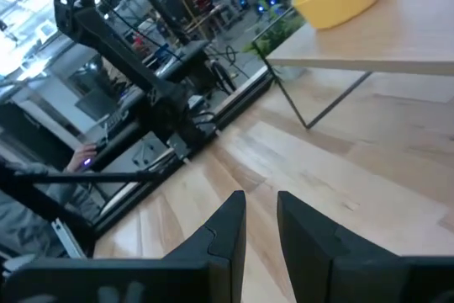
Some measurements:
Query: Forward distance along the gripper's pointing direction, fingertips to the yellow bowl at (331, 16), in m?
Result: ~0.270 meters.
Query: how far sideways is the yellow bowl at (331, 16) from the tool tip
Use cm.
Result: 10.6 centimeters to the right.
